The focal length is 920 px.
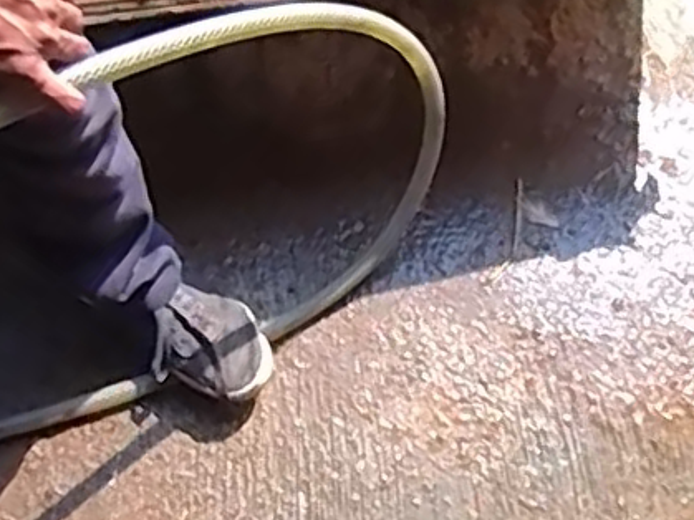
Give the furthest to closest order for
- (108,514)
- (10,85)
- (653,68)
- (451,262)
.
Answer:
(653,68), (451,262), (108,514), (10,85)

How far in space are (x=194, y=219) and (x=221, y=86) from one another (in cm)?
17.2

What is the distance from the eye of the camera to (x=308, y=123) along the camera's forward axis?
1.113 metres

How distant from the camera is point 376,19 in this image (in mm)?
801

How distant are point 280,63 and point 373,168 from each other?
207mm

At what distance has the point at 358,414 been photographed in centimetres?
99.0

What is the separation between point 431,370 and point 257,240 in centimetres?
24.7

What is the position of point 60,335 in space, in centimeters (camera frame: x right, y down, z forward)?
(-31.3, 8.1, 102.1)

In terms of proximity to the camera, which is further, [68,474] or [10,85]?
[68,474]

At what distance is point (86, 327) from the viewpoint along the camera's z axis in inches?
40.23

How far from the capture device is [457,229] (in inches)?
42.16

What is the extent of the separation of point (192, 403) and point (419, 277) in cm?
28.5

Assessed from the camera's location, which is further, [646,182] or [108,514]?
[646,182]

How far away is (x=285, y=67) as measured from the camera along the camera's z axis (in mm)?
1169

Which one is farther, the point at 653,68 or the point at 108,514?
the point at 653,68

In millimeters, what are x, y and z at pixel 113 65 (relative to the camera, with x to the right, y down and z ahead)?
(-161, -135, 633)

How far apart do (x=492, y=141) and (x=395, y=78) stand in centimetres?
15.1

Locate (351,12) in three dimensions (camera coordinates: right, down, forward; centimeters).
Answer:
(0.4, -21.1, 77.5)

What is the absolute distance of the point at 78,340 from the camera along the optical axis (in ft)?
3.345

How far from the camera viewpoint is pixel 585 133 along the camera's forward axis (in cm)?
113.5

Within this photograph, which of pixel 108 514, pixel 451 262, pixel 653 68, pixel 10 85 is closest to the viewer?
pixel 10 85

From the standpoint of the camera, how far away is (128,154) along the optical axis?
31.44 inches

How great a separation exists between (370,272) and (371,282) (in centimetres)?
1.2
